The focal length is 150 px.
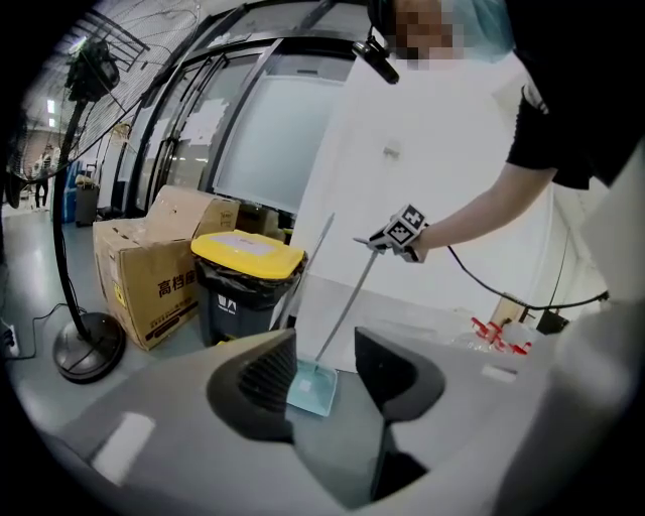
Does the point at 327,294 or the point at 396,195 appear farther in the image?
the point at 396,195

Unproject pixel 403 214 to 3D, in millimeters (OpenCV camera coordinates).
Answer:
(185, -102, 329)

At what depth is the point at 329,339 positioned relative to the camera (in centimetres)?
67.0

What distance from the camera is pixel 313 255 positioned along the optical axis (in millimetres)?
635

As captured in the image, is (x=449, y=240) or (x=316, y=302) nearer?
(x=449, y=240)

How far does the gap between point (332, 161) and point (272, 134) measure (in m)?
0.753

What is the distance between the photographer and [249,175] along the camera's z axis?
109.7cm

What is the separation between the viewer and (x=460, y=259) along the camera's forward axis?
2.527 feet

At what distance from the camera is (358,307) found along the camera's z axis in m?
0.642

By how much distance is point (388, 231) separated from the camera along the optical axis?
0.366 metres

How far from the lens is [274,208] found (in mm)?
1131

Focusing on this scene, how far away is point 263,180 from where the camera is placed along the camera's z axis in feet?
3.591

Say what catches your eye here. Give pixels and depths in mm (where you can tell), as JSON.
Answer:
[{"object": "cardboard box", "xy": [152, 271]}, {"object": "pan", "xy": [311, 388], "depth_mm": 584}, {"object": "yellow-lidded bin", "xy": [247, 267], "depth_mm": 426}]

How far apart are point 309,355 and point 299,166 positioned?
125.3cm

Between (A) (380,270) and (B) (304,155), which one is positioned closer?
(A) (380,270)

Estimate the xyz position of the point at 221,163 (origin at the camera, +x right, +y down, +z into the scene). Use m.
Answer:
(-0.911, -0.821, 1.057)

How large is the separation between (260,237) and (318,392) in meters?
0.796

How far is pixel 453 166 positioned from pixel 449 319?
34.53 inches
